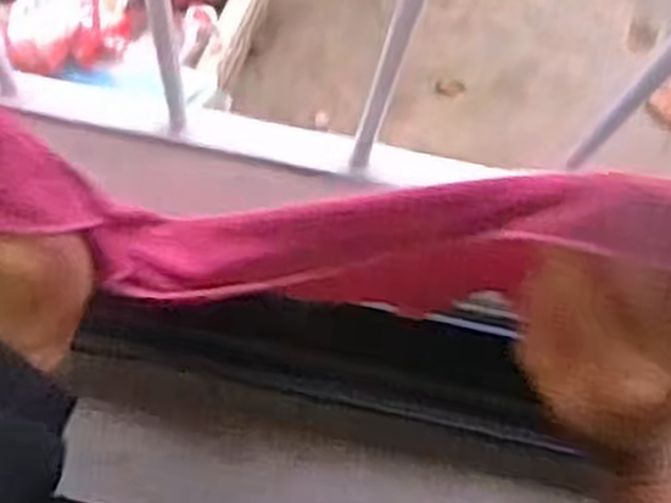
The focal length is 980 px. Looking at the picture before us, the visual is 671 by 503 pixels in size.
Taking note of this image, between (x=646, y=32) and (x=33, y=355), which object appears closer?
(x=33, y=355)

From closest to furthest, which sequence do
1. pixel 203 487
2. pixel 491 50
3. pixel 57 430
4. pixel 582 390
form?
pixel 582 390
pixel 57 430
pixel 203 487
pixel 491 50

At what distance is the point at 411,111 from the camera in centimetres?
156.2

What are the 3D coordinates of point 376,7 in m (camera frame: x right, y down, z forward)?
(0.069, -0.414, 1.671)

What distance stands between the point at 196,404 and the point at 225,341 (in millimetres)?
45

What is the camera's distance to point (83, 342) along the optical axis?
0.605 meters

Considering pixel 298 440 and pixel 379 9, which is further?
pixel 379 9

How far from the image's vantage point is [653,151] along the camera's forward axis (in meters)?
1.713

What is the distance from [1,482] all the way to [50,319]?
0.079 meters

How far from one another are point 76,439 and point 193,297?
0.174 m

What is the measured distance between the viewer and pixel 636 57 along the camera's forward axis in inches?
67.43

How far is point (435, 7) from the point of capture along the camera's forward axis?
164.7cm

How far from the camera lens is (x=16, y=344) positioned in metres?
0.445

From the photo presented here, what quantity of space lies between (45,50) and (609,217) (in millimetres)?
1053

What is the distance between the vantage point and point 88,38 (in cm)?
126.9

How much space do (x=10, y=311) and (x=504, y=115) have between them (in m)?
1.250

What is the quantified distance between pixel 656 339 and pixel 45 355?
270 millimetres

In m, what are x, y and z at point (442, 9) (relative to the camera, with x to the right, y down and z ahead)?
(0.176, -0.402, 1.642)

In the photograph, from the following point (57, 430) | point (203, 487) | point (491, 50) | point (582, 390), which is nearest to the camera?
point (582, 390)

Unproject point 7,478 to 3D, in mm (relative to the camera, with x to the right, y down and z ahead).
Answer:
(-153, 106, 445)

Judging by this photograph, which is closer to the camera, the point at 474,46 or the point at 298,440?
the point at 298,440

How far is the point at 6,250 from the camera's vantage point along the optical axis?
0.420 metres

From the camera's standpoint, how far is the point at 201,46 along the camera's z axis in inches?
54.46
